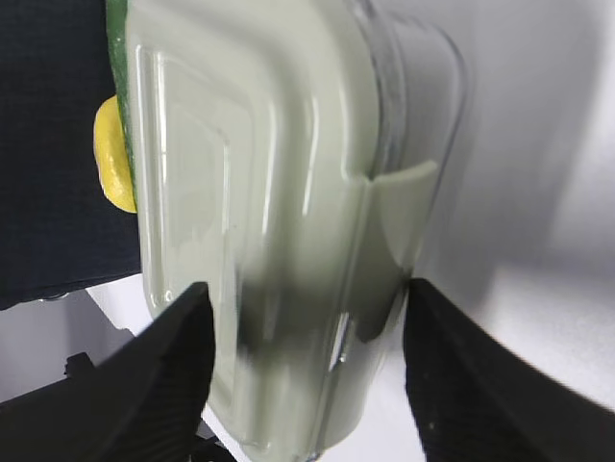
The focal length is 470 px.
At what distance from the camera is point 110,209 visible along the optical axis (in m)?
0.338

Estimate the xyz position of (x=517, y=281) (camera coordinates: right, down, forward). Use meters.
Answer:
(0.054, 0.018, 0.124)

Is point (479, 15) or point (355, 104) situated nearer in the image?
point (355, 104)

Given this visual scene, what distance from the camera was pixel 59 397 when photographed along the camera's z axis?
0.071 m

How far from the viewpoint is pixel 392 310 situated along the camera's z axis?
111 millimetres

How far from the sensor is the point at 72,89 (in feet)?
1.001

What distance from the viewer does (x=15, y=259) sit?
0.311m

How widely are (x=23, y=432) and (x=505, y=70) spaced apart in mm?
115

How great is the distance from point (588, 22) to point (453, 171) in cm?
4.7

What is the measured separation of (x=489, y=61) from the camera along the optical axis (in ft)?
0.372

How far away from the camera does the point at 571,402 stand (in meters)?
0.069

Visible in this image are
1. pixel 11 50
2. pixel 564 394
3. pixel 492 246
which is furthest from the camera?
pixel 11 50

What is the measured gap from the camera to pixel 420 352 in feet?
0.335

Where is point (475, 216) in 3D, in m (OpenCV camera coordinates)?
(0.045, 0.001, 0.128)

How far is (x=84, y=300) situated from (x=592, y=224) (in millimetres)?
983

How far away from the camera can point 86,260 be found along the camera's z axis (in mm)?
339

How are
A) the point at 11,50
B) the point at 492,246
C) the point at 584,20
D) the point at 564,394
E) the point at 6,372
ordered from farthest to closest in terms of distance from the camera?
the point at 6,372 → the point at 11,50 → the point at 492,246 → the point at 584,20 → the point at 564,394

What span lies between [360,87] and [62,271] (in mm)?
316

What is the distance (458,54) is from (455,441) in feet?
0.289

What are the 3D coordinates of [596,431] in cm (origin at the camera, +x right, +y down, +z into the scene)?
(3.7, 2.8, 6.1)

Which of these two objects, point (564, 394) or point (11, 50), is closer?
point (564, 394)

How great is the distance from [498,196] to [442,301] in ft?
0.117

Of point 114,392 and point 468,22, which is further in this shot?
point 468,22
